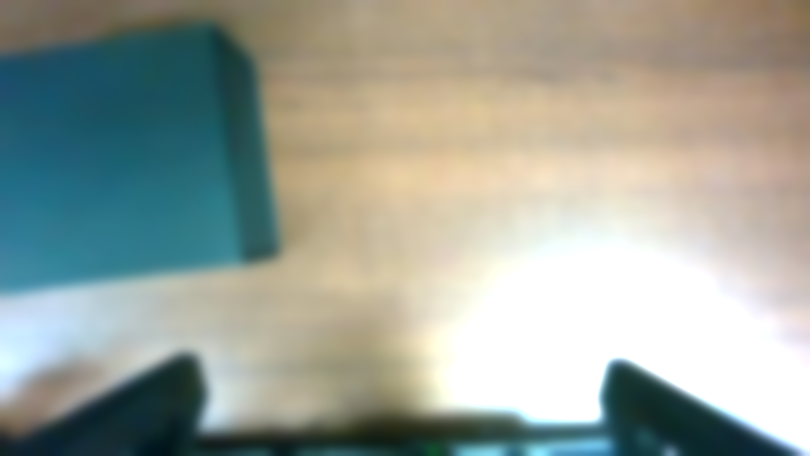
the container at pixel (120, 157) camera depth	306 mm
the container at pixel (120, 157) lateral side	Left
